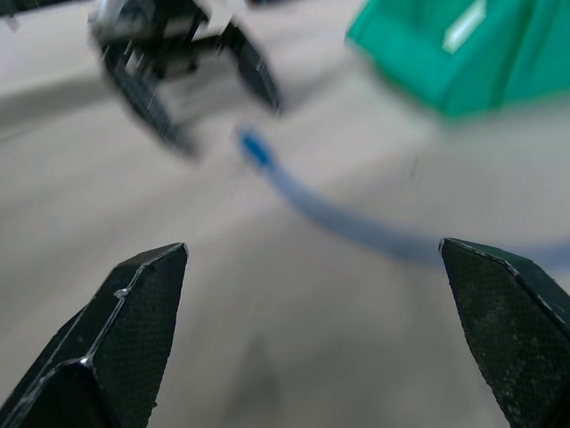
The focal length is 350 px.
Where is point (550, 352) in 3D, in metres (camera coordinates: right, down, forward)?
(0.047, 0.024, 0.060)

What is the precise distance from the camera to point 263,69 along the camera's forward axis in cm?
24.1

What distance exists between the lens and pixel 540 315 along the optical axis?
0.063 metres

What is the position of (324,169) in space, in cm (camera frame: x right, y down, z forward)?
(2.4, -2.5, 19.1)

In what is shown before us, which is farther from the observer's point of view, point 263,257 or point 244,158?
point 244,158

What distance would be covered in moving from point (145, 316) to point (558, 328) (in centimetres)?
7.7

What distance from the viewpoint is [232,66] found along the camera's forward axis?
30.0 centimetres

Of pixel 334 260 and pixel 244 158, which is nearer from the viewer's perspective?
pixel 334 260

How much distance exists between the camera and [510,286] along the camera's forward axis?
0.071 metres

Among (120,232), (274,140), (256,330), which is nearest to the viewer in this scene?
(256,330)

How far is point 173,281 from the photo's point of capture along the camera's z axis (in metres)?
0.091

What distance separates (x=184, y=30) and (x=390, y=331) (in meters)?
0.223

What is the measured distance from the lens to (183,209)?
18.1 cm

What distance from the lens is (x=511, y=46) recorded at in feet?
0.605

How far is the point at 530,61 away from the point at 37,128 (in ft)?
1.102

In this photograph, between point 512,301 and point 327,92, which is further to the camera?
point 327,92

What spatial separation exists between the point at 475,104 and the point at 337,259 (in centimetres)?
13.9

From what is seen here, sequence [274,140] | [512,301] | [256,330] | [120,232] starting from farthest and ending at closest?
[274,140] → [120,232] → [256,330] → [512,301]

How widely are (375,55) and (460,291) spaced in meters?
0.209

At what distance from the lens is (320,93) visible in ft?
0.837

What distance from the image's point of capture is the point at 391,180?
17.9cm

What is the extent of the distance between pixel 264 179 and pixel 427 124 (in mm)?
107

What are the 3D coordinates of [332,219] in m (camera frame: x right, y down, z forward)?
(0.025, 0.002, 0.164)
